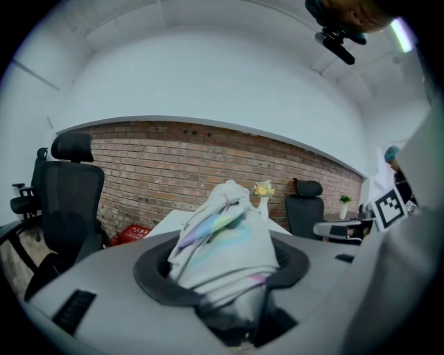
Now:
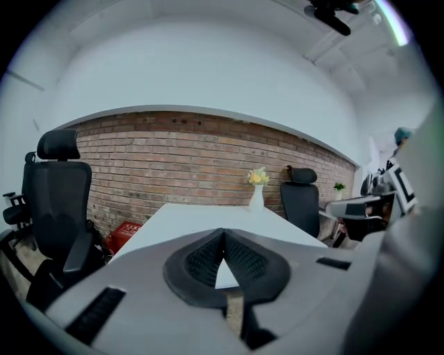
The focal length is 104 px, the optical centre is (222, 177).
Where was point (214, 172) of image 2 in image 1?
[221, 183]
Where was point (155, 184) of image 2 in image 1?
[164, 191]
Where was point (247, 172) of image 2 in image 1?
[253, 184]
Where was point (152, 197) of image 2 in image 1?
[160, 203]
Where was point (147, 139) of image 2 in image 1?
[159, 148]
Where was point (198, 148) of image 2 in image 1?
[207, 159]
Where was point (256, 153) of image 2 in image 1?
[263, 165]
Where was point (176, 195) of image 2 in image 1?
[184, 203]
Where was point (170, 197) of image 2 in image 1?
[177, 204]
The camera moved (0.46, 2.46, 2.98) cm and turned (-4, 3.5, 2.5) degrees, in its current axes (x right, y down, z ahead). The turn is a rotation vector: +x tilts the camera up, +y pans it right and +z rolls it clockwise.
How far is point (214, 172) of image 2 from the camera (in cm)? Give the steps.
In image 1: (221, 183)
Lens distortion: small
Without the rotation = (221, 183) rotated by (4, -3.5, -2.5) degrees = (215, 176)
Shift in y = 176 - 172 = 4 px, too small to triangulate
Depth by eye ~ 78.9 cm
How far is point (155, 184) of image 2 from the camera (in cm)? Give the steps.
In image 1: (164, 191)
Lens distortion: too large to triangulate
Depth by eye ~ 71.8 cm
